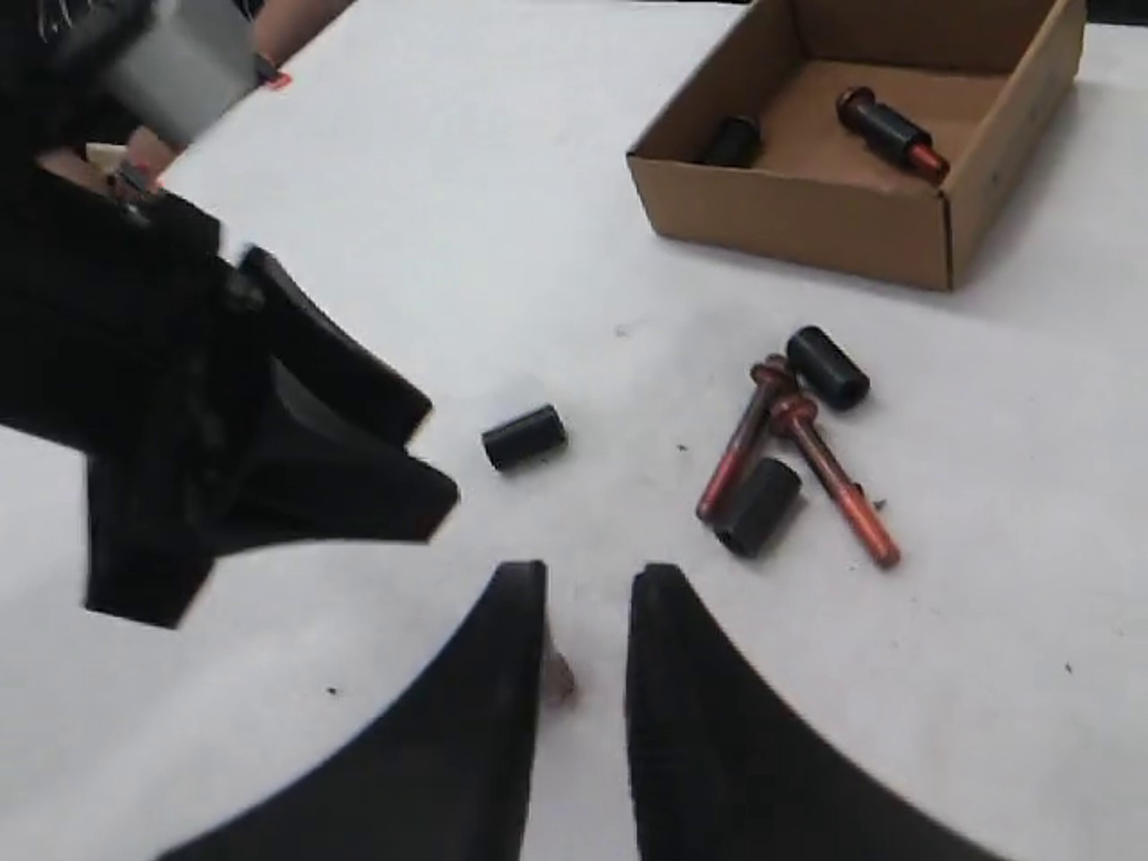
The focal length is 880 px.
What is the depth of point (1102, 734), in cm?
25.4
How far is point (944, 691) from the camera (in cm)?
27.6
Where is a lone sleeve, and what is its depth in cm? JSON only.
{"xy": [729, 139], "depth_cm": 45.1}
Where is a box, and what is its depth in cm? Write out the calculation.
Position in the image: (843, 200)
Edge pixels: (632, 146), (1035, 146)
Apparent size = 1035 - 632 = 403 px
True size ≈ 18.0 cm
Distance from the camera = focal length · true size / apparent size = 880 · 18.0 / 403 = 39.3 cm
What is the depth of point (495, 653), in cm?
9.1
